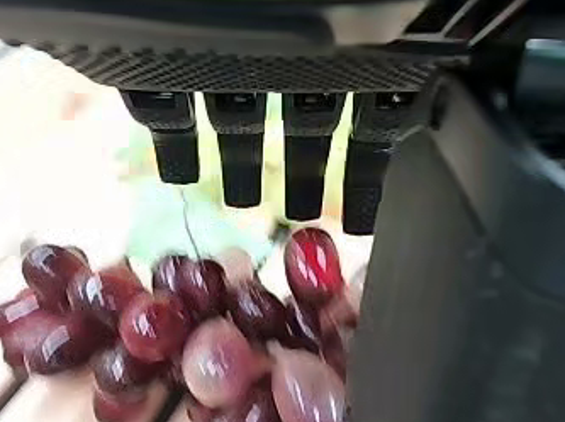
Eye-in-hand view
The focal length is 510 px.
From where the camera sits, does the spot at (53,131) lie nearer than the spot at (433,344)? Nope
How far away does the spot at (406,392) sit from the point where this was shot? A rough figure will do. It's about 0.07 metres away.
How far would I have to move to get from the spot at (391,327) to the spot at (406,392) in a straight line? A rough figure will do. Around 0.01 metres.
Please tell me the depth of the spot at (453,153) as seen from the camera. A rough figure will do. Around 0.06 metres.
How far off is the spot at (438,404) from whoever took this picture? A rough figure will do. Estimated at 0.07 metres.
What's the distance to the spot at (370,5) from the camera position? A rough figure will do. Somewhere near 0.06 metres.
